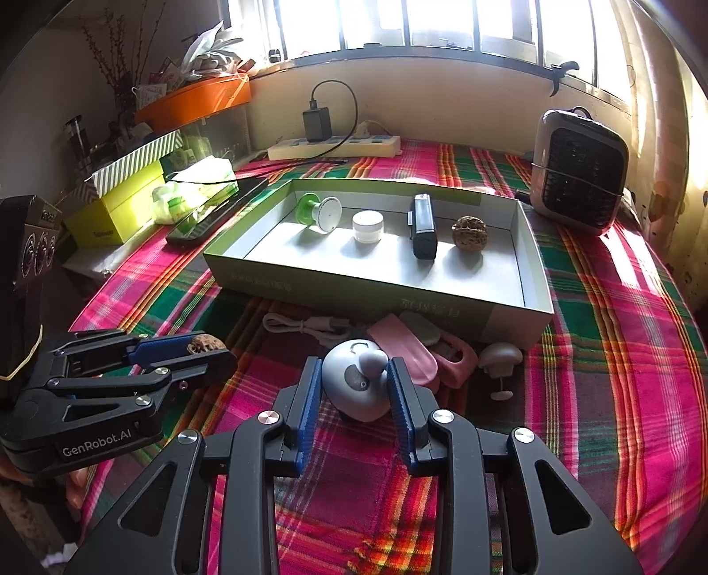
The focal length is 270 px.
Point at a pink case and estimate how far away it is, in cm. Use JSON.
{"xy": [411, 354], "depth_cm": 12.7}
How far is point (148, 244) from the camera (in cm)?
30.1
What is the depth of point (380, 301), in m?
0.153
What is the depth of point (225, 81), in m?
0.369
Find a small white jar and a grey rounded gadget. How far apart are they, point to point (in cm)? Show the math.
Small white jar: at (367, 225), depth ≈ 21.8 cm
Grey rounded gadget: at (354, 385), depth ≈ 11.4 cm
Offset in the image plane ≈ 9.7 cm
Depth offset = 21.8 - 11.4 = 10.4 cm
Total distance = sqrt(offset in the image plane^2 + depth offset^2) = sqrt(9.7^2 + 10.4^2) = 14.2 cm
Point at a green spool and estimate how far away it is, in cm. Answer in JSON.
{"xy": [319, 212], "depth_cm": 22.7}
